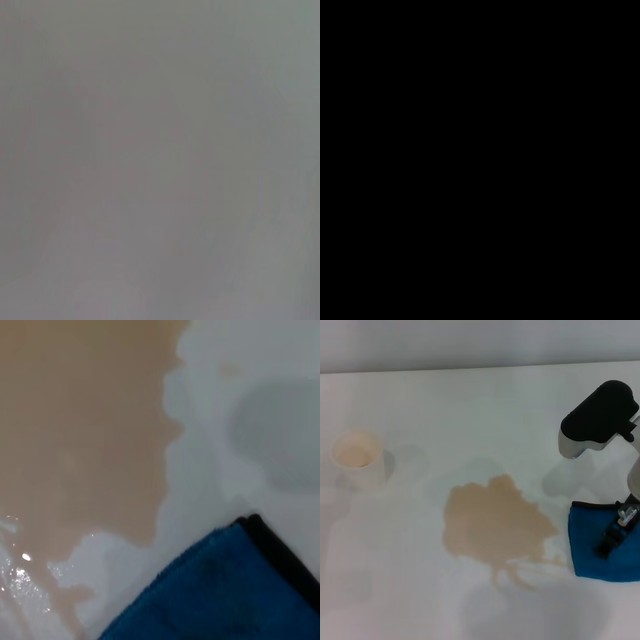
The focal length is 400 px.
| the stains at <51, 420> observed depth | 181 millimeters. |
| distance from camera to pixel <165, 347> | 180 millimeters. |
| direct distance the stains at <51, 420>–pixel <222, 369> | 80 millimeters. |
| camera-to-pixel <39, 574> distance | 181 millimeters. |
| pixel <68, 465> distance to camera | 181 millimeters. |
